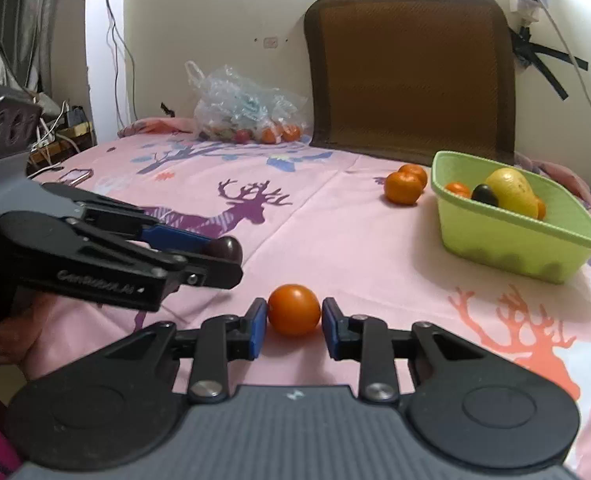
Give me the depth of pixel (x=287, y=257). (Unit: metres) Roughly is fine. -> About 0.21 m.
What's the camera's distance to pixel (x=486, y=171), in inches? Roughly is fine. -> The depth is 11 in.
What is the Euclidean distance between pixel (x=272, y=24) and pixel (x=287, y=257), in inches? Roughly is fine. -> Around 21 in, point to point.
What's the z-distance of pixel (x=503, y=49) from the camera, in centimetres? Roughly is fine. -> It's about 31 cm away.
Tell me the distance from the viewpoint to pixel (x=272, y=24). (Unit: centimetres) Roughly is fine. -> About 48 cm from the camera.
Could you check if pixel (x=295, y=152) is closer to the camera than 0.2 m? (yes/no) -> no
